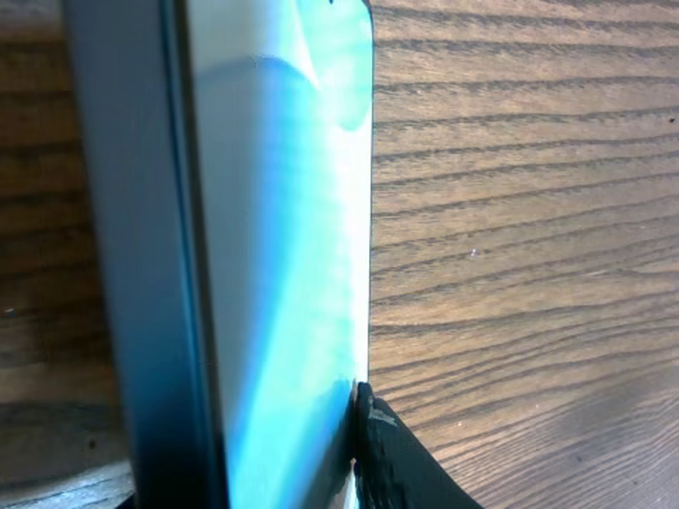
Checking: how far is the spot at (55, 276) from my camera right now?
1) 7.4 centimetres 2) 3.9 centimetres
1)
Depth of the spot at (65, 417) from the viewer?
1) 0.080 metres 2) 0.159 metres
1)
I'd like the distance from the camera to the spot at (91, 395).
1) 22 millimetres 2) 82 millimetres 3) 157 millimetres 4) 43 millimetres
2)
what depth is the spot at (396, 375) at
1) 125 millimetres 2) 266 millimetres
1)
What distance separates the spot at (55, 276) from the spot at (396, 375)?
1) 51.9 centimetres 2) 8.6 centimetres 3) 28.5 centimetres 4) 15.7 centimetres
2)
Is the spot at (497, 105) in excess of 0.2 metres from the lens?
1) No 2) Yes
1)
